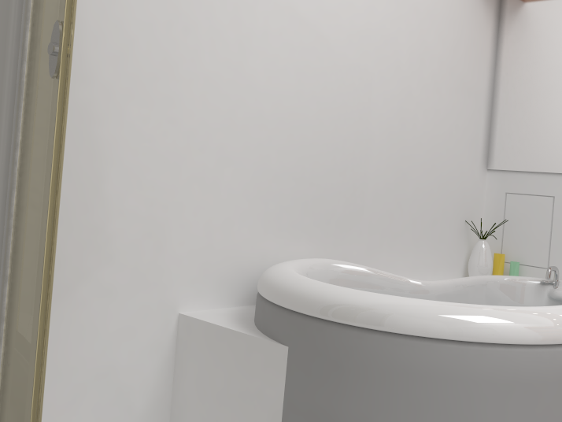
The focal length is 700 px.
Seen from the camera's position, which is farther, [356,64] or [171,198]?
[356,64]

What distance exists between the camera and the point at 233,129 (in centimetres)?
219

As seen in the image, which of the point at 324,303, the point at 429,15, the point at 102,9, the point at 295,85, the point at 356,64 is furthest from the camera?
the point at 429,15

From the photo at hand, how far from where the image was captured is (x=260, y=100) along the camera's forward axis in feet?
7.42

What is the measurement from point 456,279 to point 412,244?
0.26 m

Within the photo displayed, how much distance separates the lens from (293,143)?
7.86ft

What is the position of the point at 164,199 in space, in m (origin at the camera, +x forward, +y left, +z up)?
(2.02, 0.34, 0.03)

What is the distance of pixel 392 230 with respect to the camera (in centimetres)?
286

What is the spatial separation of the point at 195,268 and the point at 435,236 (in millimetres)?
1364

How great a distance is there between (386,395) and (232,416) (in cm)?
50

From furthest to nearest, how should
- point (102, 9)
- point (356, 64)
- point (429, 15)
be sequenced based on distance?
point (429, 15) > point (356, 64) > point (102, 9)

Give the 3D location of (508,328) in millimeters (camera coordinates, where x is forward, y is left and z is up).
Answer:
(1594, -519, -268)

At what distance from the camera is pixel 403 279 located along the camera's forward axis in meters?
2.56

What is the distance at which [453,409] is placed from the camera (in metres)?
1.59

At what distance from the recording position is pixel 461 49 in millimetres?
3134

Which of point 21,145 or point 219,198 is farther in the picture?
point 219,198

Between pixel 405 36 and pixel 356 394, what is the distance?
5.45 ft

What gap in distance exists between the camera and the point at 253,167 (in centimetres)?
226

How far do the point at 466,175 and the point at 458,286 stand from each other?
2.23 ft

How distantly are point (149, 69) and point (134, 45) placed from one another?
8 cm

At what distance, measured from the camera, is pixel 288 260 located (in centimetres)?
243

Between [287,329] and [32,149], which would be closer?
[32,149]

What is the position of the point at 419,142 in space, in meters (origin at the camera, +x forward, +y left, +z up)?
(2.95, -0.59, 0.29)
